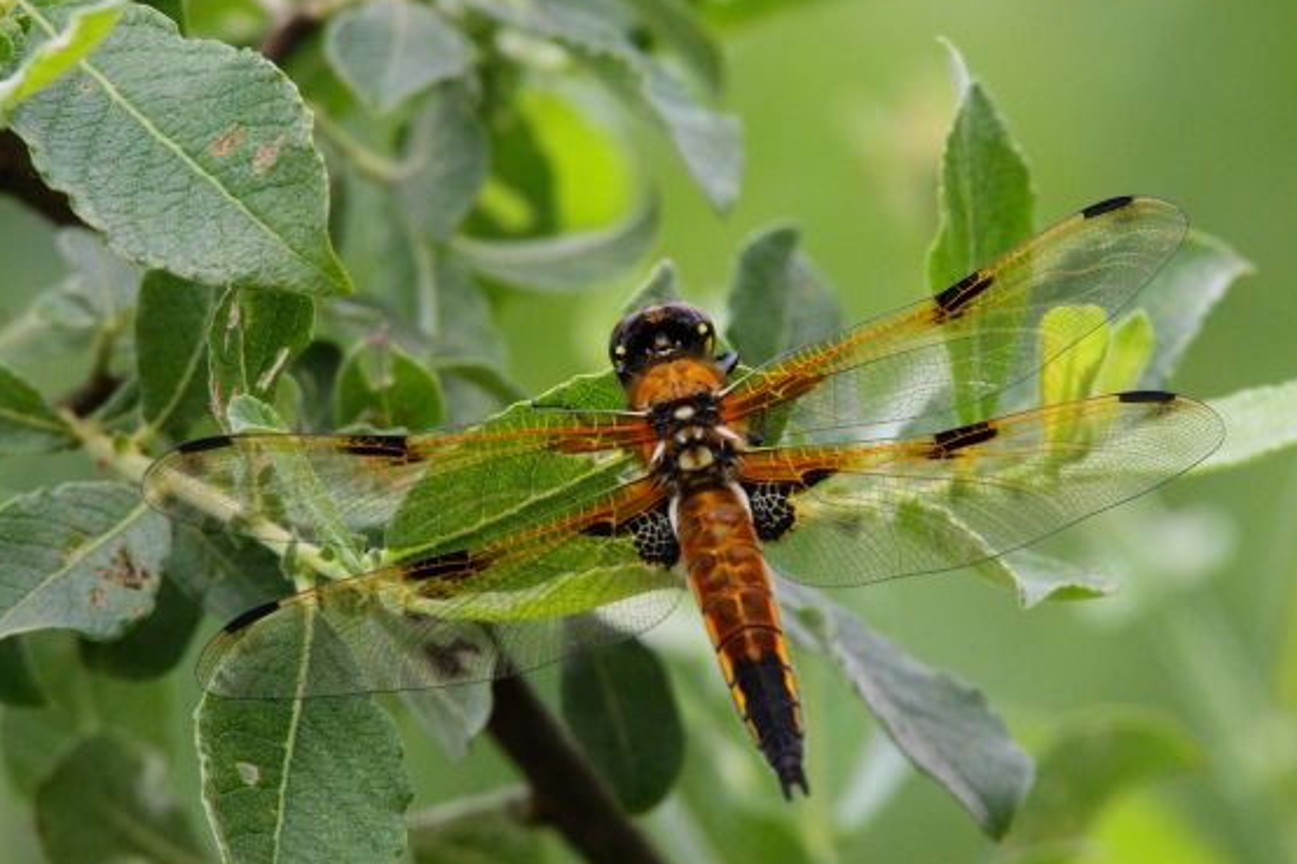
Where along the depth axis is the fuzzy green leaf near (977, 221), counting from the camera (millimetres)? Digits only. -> 228
